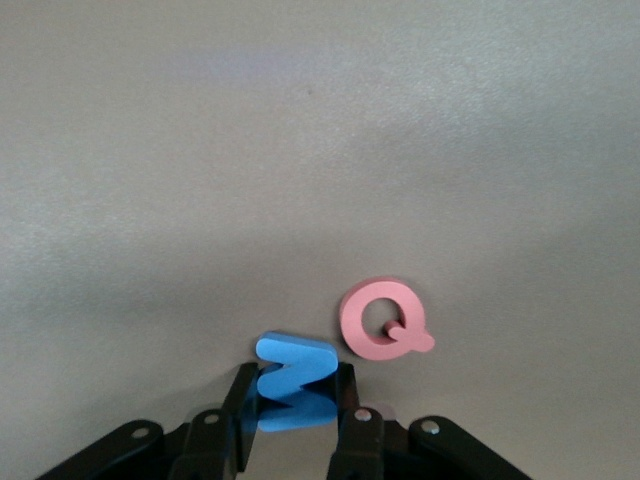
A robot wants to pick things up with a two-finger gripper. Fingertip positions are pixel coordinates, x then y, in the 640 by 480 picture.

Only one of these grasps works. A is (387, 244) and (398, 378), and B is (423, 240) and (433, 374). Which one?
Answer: A

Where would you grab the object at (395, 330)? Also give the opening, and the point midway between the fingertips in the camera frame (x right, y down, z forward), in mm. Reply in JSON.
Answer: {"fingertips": [[323, 356], [436, 276]], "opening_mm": 55, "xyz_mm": [23, 30, 154]}

